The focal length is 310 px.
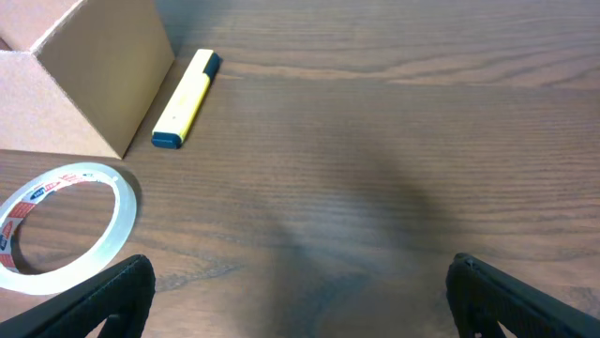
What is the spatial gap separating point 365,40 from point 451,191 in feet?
0.622

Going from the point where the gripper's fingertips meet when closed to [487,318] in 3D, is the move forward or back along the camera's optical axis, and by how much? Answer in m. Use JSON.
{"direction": "back", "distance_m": 0.018}

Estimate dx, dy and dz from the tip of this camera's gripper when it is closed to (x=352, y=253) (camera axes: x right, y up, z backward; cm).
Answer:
(3.7, -2.1, -10.4)

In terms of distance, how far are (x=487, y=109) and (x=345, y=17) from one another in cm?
18.8

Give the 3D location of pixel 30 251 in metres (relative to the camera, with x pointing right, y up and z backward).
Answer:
(-0.182, -0.057, -0.205)

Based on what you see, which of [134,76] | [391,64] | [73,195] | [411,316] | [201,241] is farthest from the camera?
[391,64]

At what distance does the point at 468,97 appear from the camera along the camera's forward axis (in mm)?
275

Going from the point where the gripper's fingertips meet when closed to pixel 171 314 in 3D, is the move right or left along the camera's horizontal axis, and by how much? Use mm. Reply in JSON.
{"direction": "left", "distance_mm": 76}

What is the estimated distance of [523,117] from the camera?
0.260 meters

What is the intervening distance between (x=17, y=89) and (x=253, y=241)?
0.180 metres

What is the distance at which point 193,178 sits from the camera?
9.22 inches

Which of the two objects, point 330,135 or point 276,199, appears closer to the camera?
point 276,199

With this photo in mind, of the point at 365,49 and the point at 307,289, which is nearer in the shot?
the point at 307,289

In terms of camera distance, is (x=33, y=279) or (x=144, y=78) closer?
(x=33, y=279)

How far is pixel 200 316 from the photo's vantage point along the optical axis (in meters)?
0.180

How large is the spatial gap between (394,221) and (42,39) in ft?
0.802

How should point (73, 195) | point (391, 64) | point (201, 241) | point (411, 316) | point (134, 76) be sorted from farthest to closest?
point (391, 64) > point (134, 76) > point (73, 195) > point (201, 241) > point (411, 316)

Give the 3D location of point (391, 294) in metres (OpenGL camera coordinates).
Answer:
(0.057, -0.077, -0.184)

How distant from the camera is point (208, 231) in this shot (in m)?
0.210

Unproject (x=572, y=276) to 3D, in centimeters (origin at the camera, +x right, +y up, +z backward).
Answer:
(17.0, -6.7, -18.7)

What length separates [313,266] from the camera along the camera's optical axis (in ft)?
0.639

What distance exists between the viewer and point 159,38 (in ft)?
0.941

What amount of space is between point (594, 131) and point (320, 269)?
256 millimetres

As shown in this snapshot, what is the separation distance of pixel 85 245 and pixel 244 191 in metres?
0.113

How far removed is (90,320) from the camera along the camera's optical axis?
6.8 centimetres

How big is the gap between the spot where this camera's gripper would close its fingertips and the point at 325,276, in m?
0.104

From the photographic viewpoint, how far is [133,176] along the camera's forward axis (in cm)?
23.7
